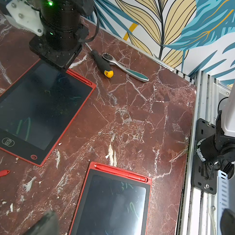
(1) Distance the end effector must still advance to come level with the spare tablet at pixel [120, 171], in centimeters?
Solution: 21.4 cm
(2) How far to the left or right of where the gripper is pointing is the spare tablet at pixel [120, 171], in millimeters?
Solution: Left by 40 mm
